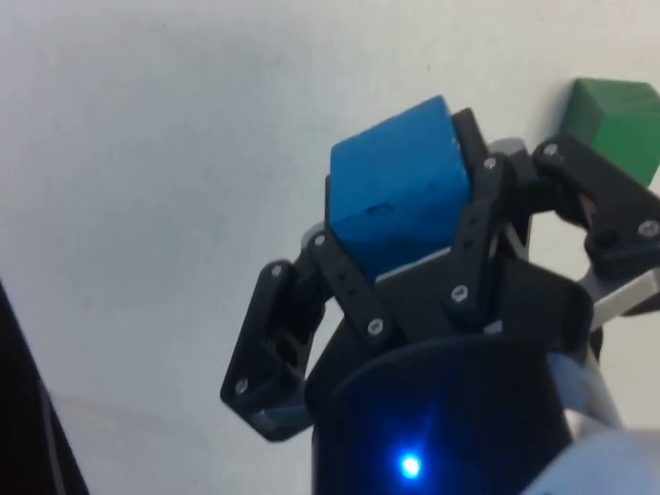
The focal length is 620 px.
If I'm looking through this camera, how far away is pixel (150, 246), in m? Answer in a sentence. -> Relative to the camera, pixel (150, 246) sits at a depth of 0.496 m.
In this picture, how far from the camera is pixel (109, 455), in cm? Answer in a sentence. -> In this image, the depth of pixel (109, 455) is roughly 67.4 cm.
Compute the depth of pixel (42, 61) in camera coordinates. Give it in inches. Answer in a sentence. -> The camera sees pixel (42, 61) at a depth of 15.8 in.
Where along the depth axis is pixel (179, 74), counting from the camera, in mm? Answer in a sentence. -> Relative to the camera, pixel (179, 74) sits at a depth of 406 mm.
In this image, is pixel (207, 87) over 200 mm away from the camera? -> Yes
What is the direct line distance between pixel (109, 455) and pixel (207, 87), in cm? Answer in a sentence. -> distance from pixel (109, 455) to pixel (207, 87) is roughly 44.4 cm
